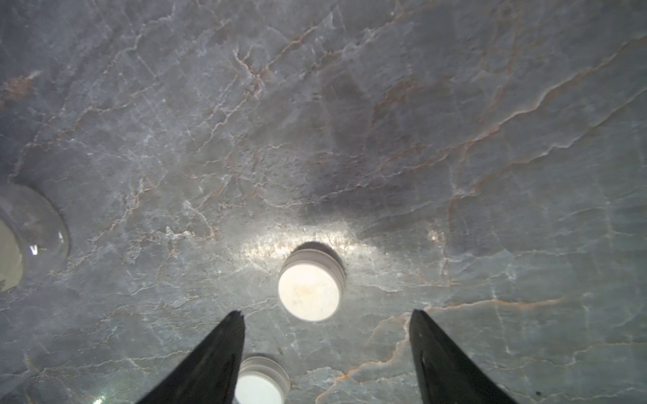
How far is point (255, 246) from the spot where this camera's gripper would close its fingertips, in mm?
68

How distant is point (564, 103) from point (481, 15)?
50 millimetres

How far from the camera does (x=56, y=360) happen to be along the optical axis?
21.5cm

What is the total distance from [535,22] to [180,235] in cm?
20.9

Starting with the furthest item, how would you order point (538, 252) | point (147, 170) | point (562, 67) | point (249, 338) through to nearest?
point (249, 338)
point (147, 170)
point (538, 252)
point (562, 67)

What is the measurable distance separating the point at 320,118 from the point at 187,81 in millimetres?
74

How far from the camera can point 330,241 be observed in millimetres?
132

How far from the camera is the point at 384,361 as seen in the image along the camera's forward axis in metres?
0.15

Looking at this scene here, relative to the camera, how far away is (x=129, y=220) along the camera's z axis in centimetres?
15.3

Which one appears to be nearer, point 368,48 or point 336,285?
point 368,48

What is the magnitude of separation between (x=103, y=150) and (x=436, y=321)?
22.6cm

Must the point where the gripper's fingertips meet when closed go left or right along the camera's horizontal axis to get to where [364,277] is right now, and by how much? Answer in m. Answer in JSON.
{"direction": "right", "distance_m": 0.023}

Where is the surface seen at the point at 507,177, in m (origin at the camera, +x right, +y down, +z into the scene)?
(0.086, -0.008, 0.107)

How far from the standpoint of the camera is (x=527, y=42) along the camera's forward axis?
0.09 meters

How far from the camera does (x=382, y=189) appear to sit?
0.12 meters

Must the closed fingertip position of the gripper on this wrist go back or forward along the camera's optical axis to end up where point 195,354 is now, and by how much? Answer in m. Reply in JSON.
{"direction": "back", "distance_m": 0.026}

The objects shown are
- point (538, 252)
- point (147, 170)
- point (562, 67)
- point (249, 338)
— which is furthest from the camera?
point (249, 338)

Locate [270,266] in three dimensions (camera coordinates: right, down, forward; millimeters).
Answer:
(-35, 41, 144)

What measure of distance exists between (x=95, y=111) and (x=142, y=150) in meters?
0.03

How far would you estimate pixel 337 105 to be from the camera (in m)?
0.11

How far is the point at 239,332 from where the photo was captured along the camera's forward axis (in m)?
0.09

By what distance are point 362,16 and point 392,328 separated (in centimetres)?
15.8

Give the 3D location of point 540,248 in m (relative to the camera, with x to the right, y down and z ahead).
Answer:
(0.107, 0.024, 0.113)

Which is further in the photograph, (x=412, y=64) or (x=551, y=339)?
(x=551, y=339)

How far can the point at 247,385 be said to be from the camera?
0.16 meters

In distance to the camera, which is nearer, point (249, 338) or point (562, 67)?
point (562, 67)

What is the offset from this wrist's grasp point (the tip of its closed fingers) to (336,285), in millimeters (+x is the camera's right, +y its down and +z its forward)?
(5, -4, 31)
